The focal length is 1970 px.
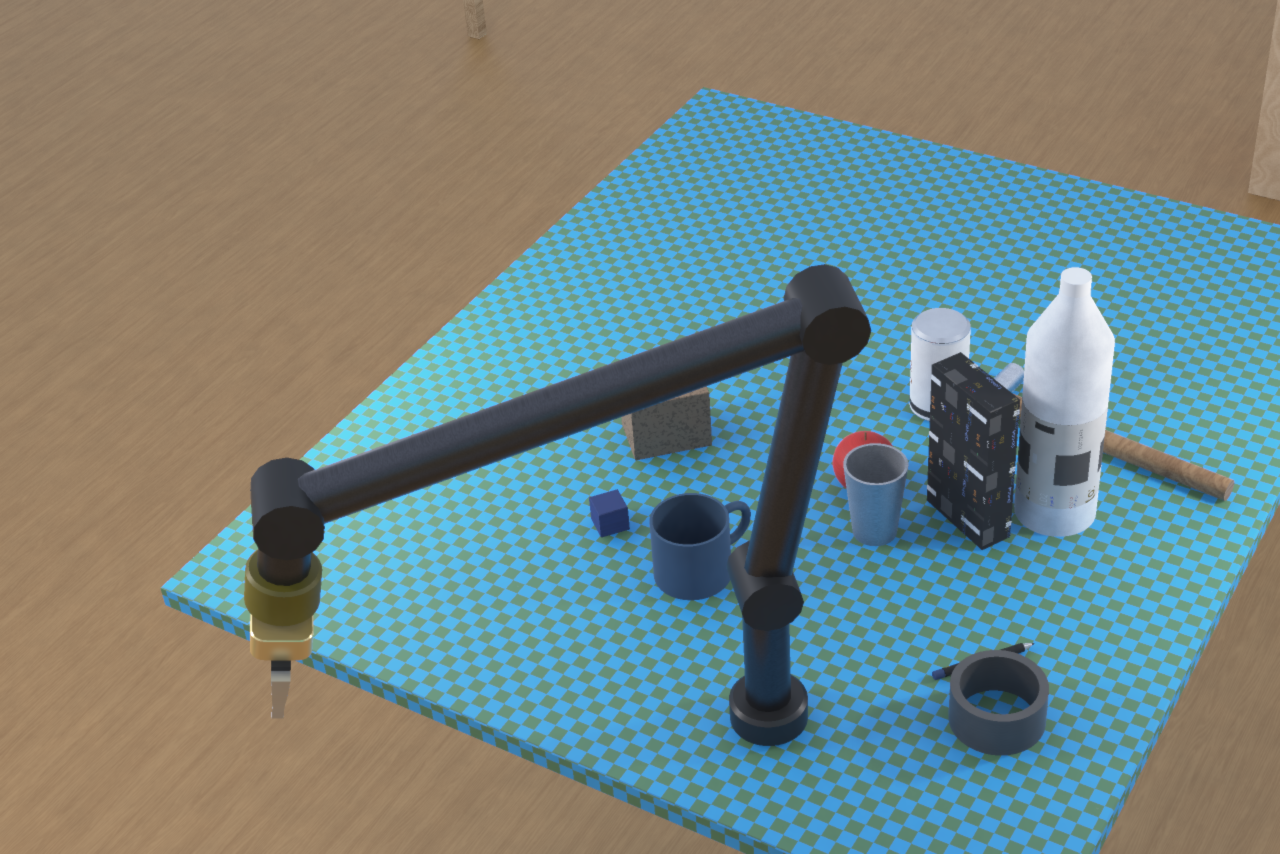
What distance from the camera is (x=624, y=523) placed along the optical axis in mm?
2173

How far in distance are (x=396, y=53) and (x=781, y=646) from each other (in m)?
3.437

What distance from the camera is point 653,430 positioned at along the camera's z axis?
7.384ft

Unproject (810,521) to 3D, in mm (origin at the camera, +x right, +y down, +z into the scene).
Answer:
(188, 104, 2173)

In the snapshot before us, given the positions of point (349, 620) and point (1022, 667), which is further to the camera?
point (349, 620)

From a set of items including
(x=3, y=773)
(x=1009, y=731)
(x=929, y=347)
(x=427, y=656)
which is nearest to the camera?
(x=1009, y=731)

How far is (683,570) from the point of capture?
2063mm

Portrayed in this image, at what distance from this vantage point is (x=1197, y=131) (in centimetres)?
448.0

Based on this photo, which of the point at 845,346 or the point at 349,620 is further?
the point at 349,620

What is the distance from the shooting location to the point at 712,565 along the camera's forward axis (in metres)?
2.066

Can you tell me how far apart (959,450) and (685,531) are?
306 mm

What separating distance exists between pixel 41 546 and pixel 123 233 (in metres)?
1.043

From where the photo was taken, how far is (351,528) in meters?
2.213

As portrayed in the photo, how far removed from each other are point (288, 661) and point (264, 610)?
2.07 inches

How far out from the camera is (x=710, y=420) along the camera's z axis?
226.1cm

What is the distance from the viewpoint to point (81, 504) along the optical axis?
3709 mm

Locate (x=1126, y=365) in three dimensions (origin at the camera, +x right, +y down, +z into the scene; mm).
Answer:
(579, -73, 2352)
